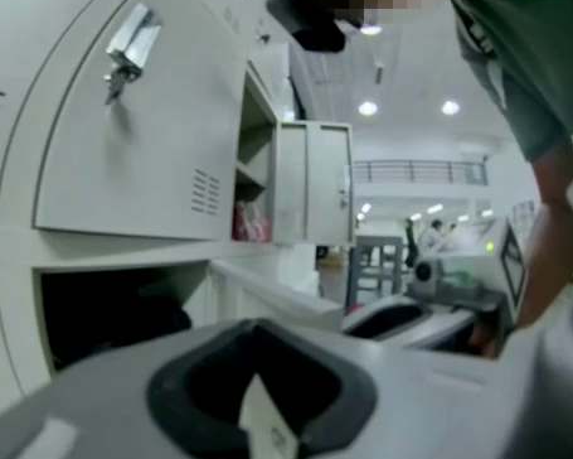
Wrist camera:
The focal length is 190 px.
the spot at pixel column 354, row 95-the spot at pixel column 355, row 365 closer to camera	the spot at pixel column 355, row 365
camera depth of the spot at pixel column 218, row 88	27.3 centimeters
the spot at pixel column 372, row 197/the spot at pixel column 125, row 90 closer to camera	the spot at pixel column 125, row 90
the spot at pixel column 205, row 254 observed depth	27.6 centimeters
the spot at pixel column 231, row 54 observed depth	30.1 centimeters
distance between the spot at pixel column 372, row 197 and the spot at pixel column 125, row 90	699.6 centimeters
the spot at pixel column 355, row 365 → the spot at pixel column 231, row 54 length	49.7 centimeters
distance from the spot at pixel column 354, row 95 to the spot at pixel column 218, row 88	606.6 centimeters
